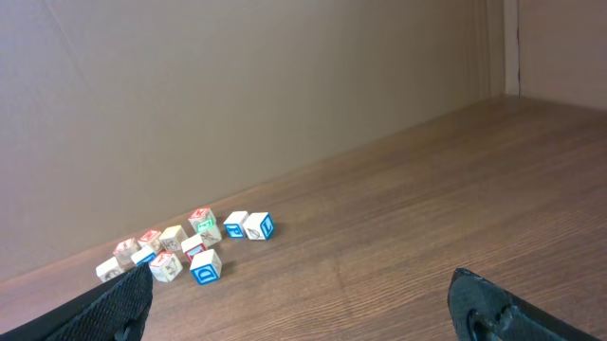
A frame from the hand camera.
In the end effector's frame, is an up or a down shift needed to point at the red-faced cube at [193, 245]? down
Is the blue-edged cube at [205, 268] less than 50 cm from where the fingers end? yep
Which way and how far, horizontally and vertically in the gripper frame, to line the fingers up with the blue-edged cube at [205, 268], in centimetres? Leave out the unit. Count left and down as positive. +12.6, +21.3
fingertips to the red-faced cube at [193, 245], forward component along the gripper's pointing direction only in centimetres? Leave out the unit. 29.0
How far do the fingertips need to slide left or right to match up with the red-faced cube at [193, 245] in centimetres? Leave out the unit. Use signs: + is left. +16.0
